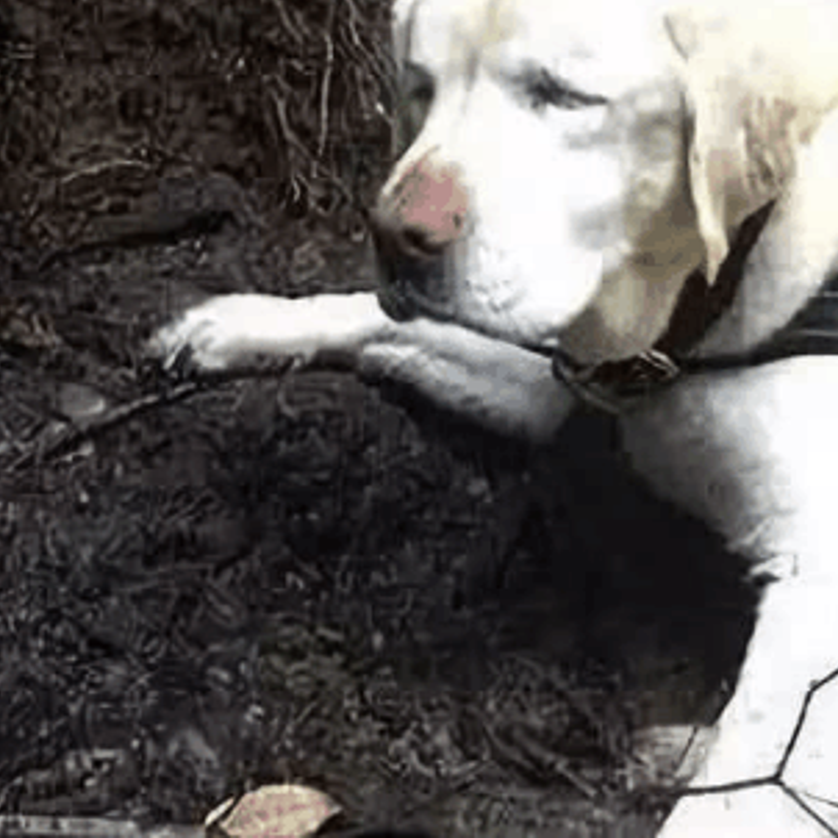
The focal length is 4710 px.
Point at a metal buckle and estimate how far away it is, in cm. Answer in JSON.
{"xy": [617, 378], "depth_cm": 244.3}
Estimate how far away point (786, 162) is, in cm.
239.7
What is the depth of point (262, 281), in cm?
251.9
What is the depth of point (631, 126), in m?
2.353
